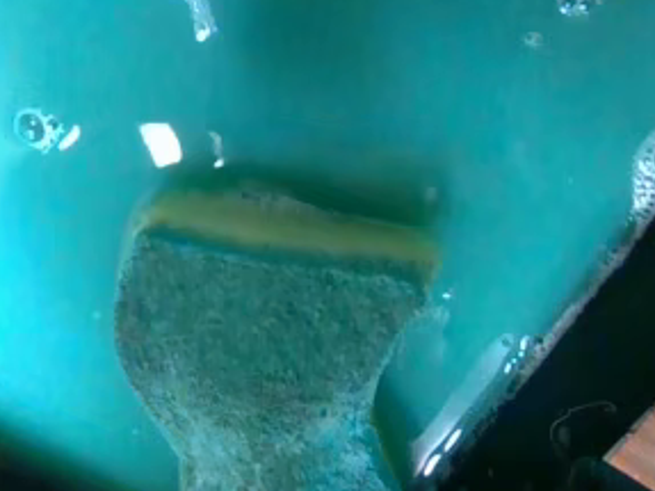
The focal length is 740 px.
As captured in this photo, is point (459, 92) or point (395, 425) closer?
point (459, 92)

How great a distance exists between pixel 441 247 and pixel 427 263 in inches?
1.14

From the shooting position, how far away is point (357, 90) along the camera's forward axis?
0.165m

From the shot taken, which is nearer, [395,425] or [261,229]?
[261,229]

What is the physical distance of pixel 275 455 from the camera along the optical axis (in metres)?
0.168

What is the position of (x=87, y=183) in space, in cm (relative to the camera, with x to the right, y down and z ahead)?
(-5.9, -1.5, 17.7)

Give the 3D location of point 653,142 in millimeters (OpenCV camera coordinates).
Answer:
(71, -23, 168)

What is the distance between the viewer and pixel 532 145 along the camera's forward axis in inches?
6.65

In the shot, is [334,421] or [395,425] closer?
[334,421]

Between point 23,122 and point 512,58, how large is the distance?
0.370 feet

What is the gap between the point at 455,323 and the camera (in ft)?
0.619

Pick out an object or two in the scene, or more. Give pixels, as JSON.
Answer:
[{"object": "green-and-yellow sponge", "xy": [272, 391]}]

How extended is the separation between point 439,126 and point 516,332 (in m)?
0.057

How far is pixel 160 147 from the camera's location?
0.567ft

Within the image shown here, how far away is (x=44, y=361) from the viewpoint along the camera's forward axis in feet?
0.655

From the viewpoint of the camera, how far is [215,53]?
0.163 m

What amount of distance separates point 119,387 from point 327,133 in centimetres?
9.2

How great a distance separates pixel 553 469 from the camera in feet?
0.548
